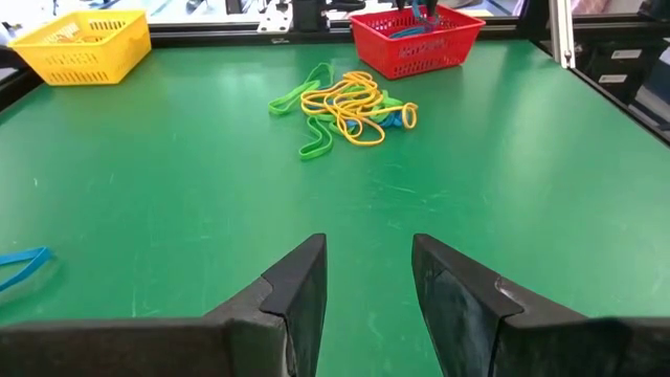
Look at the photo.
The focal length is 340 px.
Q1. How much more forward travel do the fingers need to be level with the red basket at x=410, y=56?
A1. 14 inches

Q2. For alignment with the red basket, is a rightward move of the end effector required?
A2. Yep

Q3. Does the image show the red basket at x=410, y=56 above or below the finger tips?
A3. Above

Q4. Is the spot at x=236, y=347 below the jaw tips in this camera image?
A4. Yep

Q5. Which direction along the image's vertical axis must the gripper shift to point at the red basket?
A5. Up

